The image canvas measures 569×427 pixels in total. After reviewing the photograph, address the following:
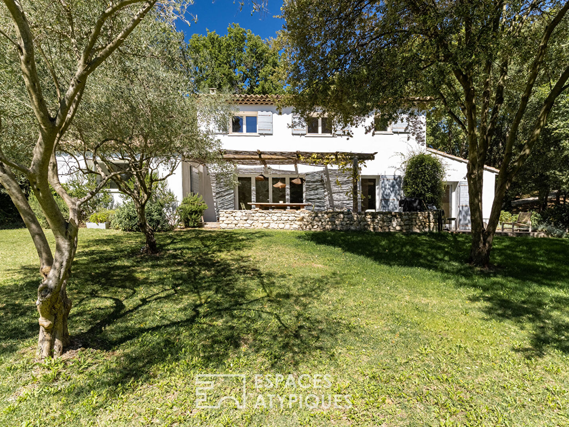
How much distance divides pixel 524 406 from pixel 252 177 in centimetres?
1374

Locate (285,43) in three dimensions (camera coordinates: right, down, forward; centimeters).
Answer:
(0, -527, 883)

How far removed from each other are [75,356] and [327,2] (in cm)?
885

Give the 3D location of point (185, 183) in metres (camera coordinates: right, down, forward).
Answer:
(-4.95, -1.48, 13.96)

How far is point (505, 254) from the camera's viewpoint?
8.85 m

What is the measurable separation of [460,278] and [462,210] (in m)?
9.55

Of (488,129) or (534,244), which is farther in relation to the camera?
(534,244)

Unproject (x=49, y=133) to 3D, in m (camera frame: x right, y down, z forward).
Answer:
(-2.33, -0.79, 2.72)

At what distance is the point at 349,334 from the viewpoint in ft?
13.9

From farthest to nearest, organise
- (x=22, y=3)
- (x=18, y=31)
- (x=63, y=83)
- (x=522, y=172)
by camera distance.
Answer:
(x=522, y=172) > (x=63, y=83) > (x=22, y=3) > (x=18, y=31)

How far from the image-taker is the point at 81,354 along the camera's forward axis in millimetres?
3418

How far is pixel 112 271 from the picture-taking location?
21.7 feet

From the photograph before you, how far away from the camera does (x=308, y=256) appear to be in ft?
27.9

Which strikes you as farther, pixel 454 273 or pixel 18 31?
pixel 454 273

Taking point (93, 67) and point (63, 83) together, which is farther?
point (63, 83)

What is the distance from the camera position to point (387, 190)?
15.3 m

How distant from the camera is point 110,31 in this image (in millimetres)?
4031

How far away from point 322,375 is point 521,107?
24.8ft

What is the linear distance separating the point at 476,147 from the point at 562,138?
41.4 ft

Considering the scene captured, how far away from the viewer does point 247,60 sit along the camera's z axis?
26.2 metres

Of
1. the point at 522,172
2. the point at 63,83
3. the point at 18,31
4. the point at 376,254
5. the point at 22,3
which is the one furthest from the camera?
the point at 522,172

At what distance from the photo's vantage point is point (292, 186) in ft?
52.4

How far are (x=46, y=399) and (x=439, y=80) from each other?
794 cm
